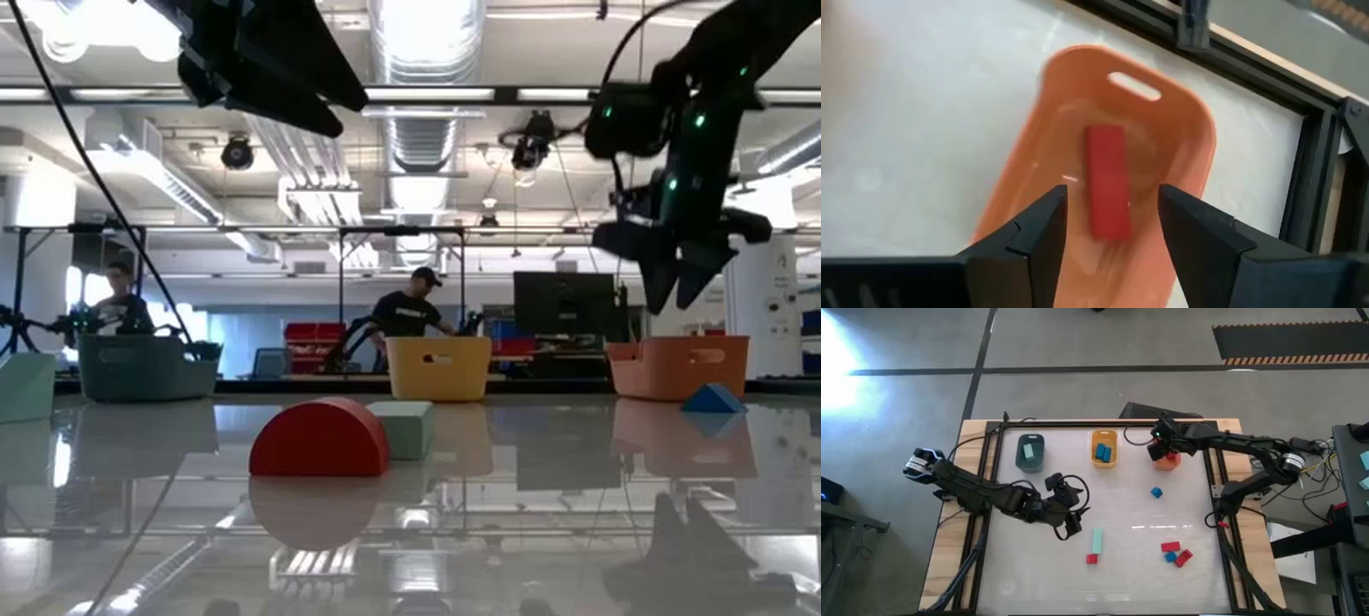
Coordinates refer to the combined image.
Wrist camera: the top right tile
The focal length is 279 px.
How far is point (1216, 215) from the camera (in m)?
0.08
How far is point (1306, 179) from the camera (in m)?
0.22
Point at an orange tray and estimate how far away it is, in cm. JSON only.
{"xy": [1181, 128], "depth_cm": 17.6}
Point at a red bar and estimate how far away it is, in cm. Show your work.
Pixel: (1108, 192)
Edges: (1086, 185), (1129, 183)
Span in pixels = sqrt((1129 - 1086)**2 + (185 - 183)**2) = 43 px
True span ~ 2.9 cm
Depth = focal length * true span / span in pixels = 279 * 2.9 / 43 = 18.8 cm
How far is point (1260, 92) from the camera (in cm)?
23.4
